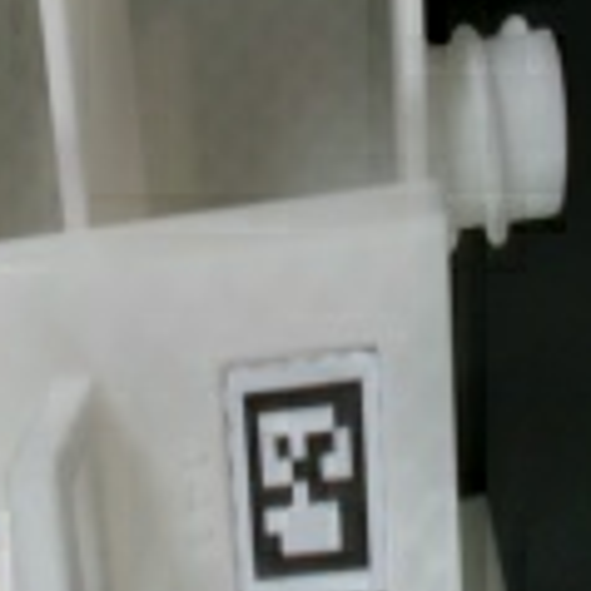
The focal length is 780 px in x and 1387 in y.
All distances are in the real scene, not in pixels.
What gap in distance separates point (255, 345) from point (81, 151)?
1.55 inches

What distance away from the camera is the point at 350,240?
0.124 m

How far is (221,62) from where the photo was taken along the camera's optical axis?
0.177 meters

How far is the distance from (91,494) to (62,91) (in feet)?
0.130

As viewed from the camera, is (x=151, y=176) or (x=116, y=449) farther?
(x=151, y=176)

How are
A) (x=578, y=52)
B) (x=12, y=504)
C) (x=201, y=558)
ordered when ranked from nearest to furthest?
(x=12, y=504) < (x=201, y=558) < (x=578, y=52)

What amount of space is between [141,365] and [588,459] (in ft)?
0.379

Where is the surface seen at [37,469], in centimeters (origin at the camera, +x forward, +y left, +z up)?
(11.8, 3.7, -1.4)

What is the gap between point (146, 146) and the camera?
182 mm

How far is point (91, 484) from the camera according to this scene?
13.2cm

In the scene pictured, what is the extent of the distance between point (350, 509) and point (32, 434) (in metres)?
0.051

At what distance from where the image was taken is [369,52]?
0.175 meters

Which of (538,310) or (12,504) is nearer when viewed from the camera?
(12,504)

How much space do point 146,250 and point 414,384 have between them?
45mm

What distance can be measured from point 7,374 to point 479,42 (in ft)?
0.289

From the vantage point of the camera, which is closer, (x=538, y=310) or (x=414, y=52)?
(x=414, y=52)

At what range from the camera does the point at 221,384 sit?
0.131 m

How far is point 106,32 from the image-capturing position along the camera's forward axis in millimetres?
163

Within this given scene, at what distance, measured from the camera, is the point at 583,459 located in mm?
192

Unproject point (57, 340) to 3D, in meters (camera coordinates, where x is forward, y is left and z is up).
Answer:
(0.132, 0.039, -0.004)

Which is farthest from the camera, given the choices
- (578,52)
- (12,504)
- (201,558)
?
(578,52)

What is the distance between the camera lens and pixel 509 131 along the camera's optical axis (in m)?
0.137

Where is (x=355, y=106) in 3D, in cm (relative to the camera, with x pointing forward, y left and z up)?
(17.8, -1.4, 2.4)
